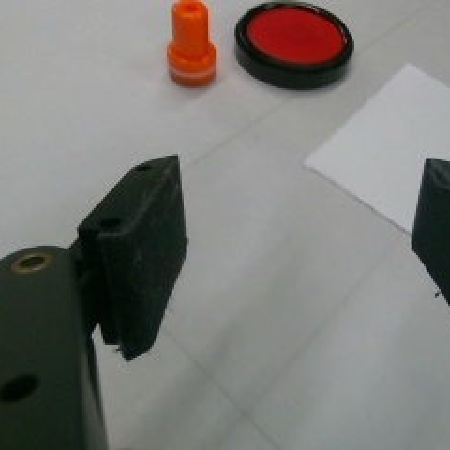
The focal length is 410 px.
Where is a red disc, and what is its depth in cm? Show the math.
Location: (295, 34)
Edge pixels: (248, 35), (340, 35)
Apparent size = 340 − 248 = 92 px
Real size ≈ 5.4 cm
Depth = focal length × real size / apparent size = 410 × 5.4 / 92 = 24.1 cm
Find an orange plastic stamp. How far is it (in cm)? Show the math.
Location: (192, 51)
Edge pixels: (171, 43), (209, 43)
Apparent size = 209 − 171 = 38 px
Real size ≈ 1.9 cm
Depth = focal length × real size / apparent size = 410 × 1.9 / 38 = 20.5 cm
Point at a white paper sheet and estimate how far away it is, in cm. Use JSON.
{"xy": [419, 122], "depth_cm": 22.1}
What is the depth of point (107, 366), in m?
0.136
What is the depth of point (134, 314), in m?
0.080
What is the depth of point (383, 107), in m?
0.224
